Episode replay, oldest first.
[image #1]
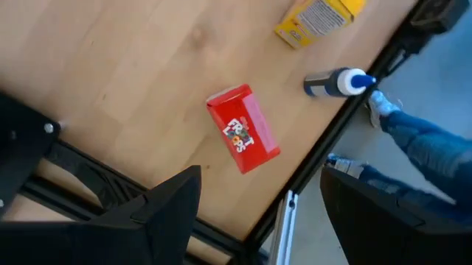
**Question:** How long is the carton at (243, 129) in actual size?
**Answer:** ~73 millimetres

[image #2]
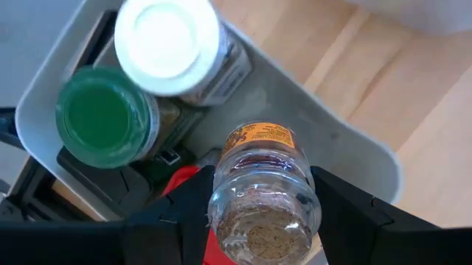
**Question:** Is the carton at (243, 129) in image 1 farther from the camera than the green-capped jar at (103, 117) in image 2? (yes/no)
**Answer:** Yes

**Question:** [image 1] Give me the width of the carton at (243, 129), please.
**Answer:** ~40 millimetres

